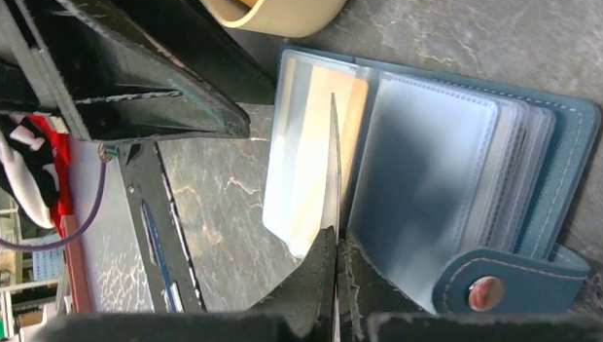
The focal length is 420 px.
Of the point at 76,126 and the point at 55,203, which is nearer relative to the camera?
the point at 76,126

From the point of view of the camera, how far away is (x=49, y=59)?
0.640 ft

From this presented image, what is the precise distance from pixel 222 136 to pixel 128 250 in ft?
1.19

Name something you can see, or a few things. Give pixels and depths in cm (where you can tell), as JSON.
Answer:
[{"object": "dark credit card", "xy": [331, 164]}, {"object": "teal card holder", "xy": [555, 164], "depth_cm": 11.4}]

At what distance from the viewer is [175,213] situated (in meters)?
0.39

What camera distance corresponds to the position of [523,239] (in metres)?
0.12

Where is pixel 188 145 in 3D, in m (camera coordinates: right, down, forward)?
(-0.092, -0.020, 0.357)

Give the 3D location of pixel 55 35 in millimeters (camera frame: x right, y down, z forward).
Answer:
(-105, -58, 193)

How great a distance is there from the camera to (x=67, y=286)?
32.57 inches

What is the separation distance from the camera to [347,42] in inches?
7.54

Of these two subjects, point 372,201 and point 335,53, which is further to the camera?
point 335,53

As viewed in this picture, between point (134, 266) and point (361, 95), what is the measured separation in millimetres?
423

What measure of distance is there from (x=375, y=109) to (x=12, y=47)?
0.549 feet

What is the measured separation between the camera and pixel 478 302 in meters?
0.10

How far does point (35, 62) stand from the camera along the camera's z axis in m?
0.20

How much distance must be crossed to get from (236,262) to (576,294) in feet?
0.72

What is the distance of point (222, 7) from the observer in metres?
0.21

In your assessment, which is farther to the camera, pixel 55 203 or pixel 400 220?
pixel 55 203
